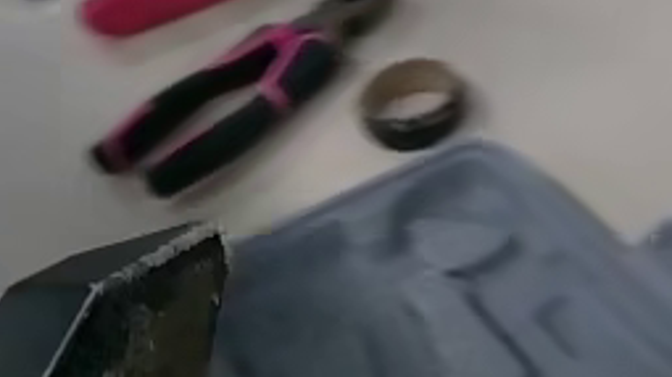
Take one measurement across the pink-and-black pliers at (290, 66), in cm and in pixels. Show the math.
Real size: about 13.4 cm
Edge pixels: (128, 171), (394, 0)
Size in pixels = sqrt((394 - 128)^2 + (171 - 0)^2) = 316 px
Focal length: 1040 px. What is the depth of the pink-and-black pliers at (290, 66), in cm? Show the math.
Depth = focal length * real size / size in pixels = 1040 * 13.4 / 316 = 44.1 cm
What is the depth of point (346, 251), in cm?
33.0
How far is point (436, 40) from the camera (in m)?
0.428
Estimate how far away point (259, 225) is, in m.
0.359
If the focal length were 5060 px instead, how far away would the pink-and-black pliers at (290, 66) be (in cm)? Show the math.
Depth = focal length * real size / size in pixels = 5060 * 13.4 / 316 = 214.6 cm
